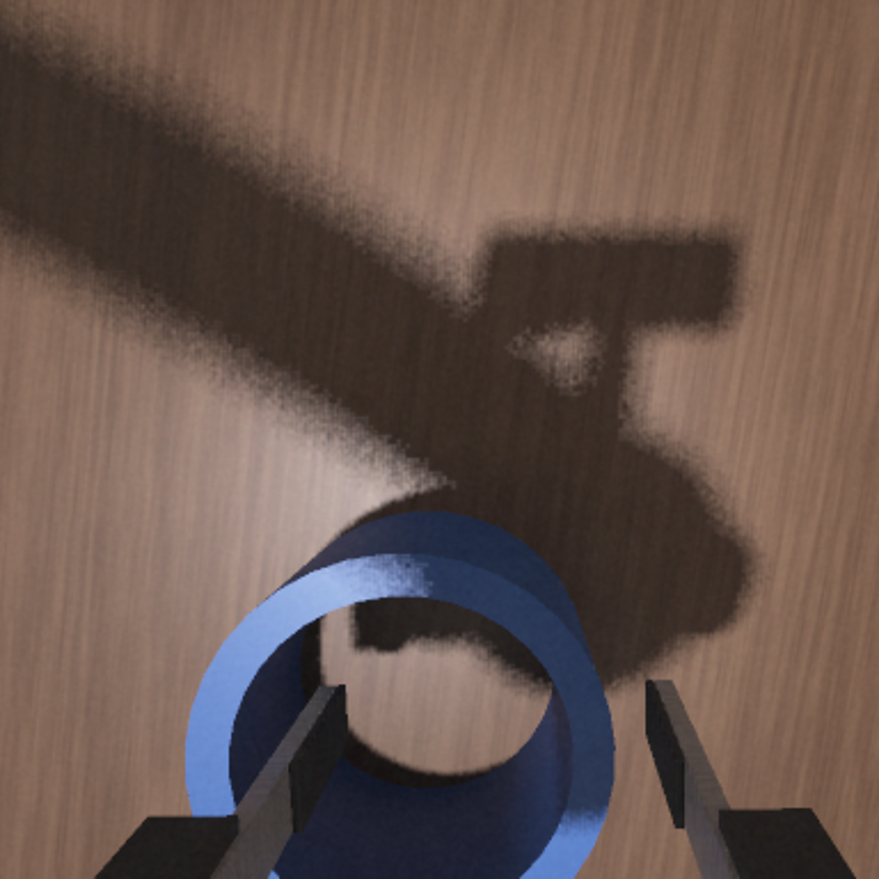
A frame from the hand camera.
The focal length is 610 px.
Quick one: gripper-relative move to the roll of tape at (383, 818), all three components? left by 3.3 centimeters, then down by 4.5 centimeters, then forward by 2.2 centimeters
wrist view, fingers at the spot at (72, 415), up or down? up
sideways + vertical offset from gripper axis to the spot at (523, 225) right by 0.6 centimeters, then up by 12.1 centimeters
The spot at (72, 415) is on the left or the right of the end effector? left
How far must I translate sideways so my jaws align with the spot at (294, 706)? left by 5.9 centimeters
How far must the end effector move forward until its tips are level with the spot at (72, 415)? 3.6 centimeters
